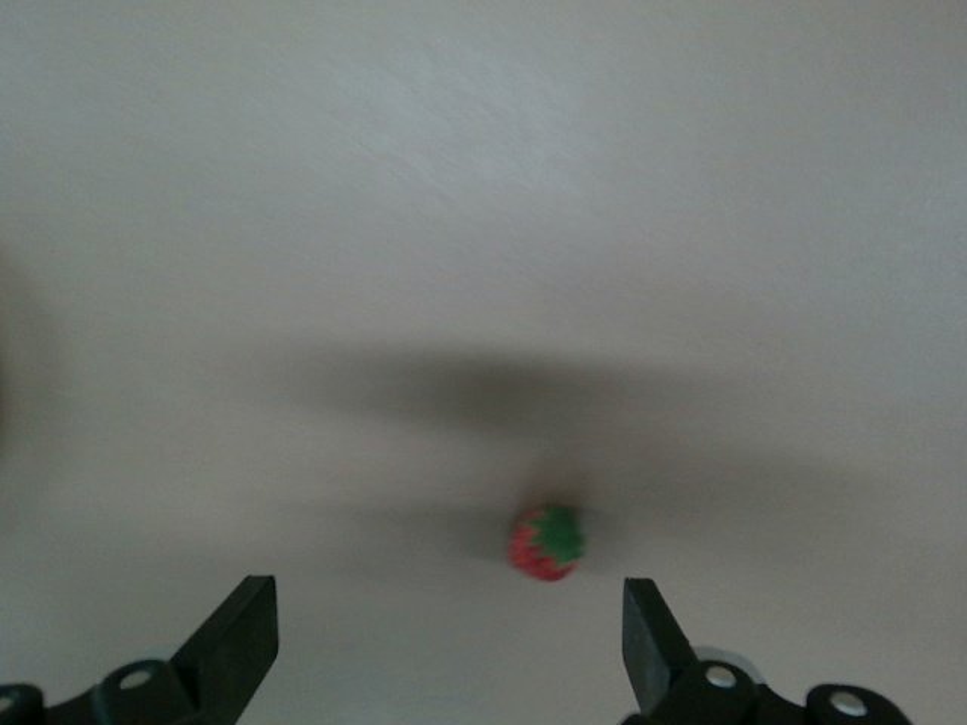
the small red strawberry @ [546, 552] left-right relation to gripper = Right
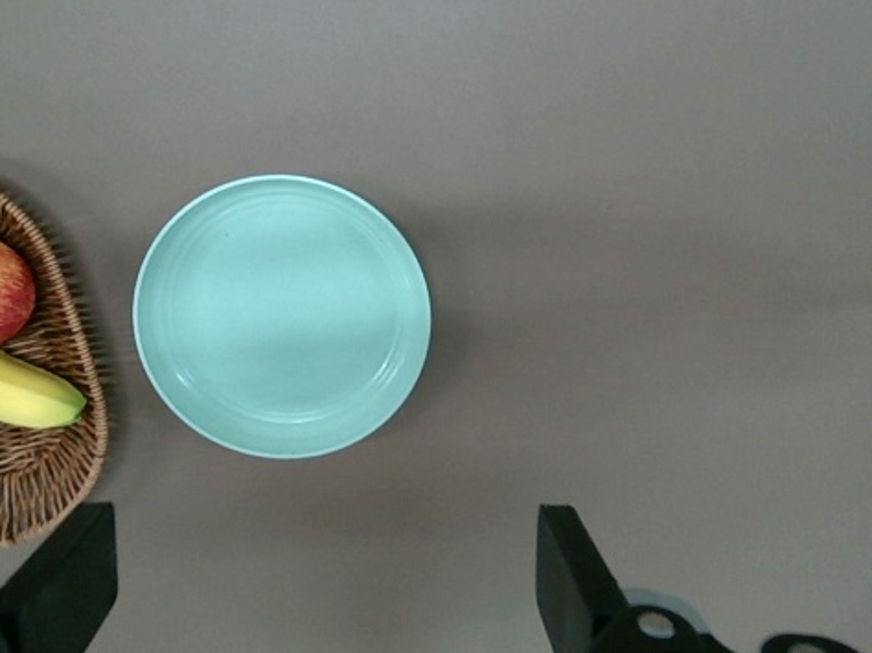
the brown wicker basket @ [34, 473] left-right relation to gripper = Left
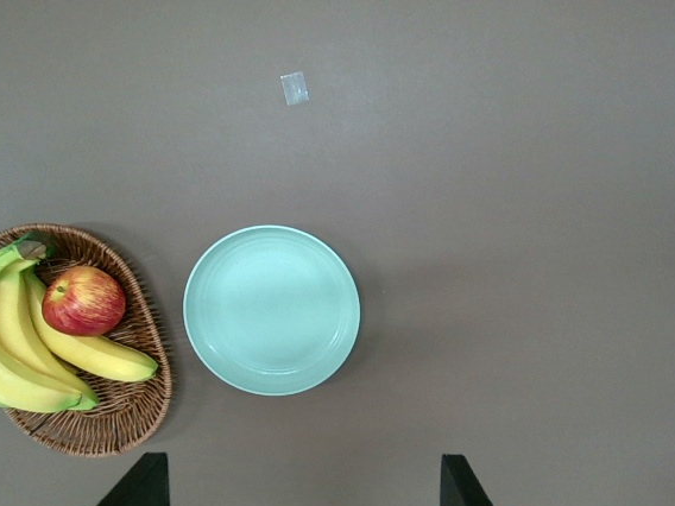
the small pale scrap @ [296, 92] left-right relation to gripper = Left
